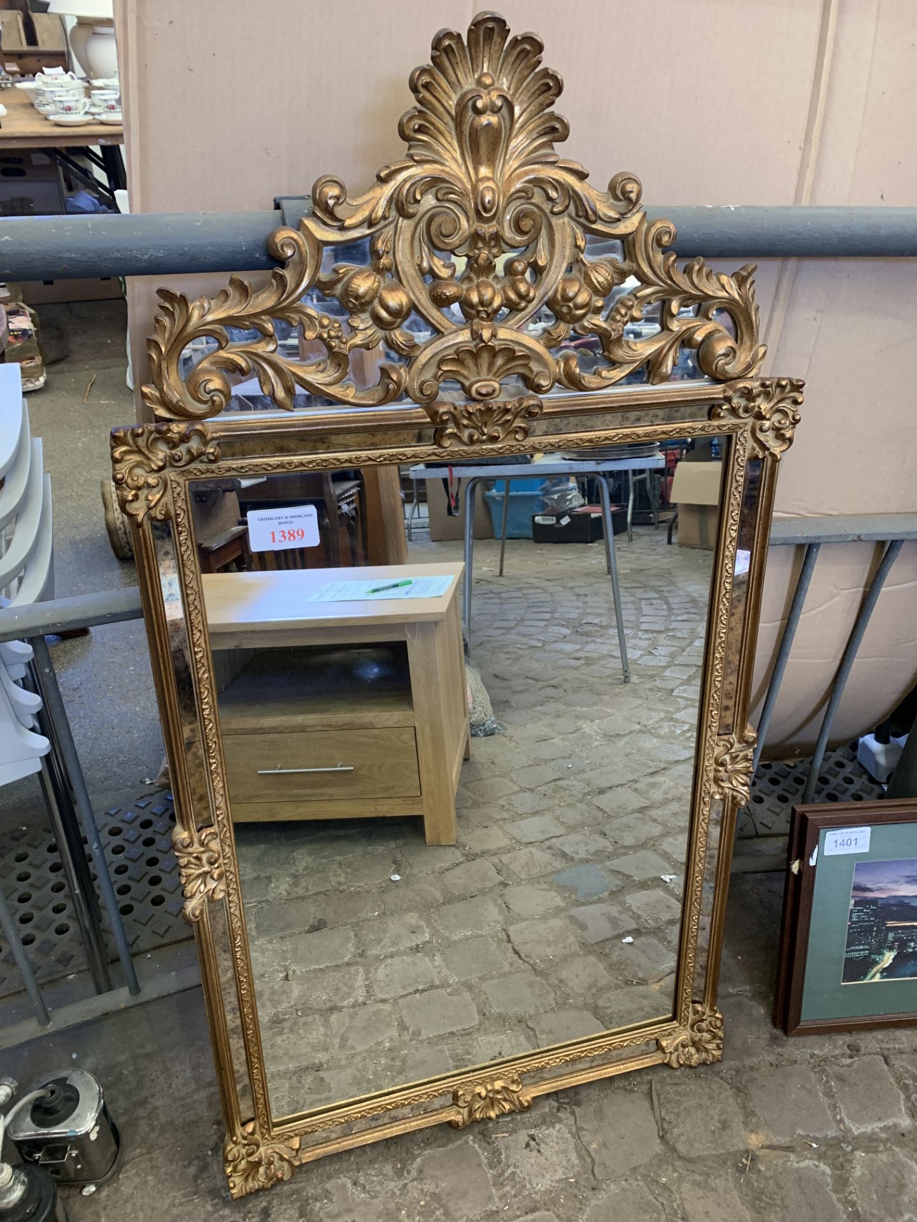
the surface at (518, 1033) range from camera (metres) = 1.60
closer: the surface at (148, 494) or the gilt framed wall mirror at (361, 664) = surface at (148, 494)
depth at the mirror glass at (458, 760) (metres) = 1.54
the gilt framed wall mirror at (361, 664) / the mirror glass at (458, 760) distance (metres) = 0.21
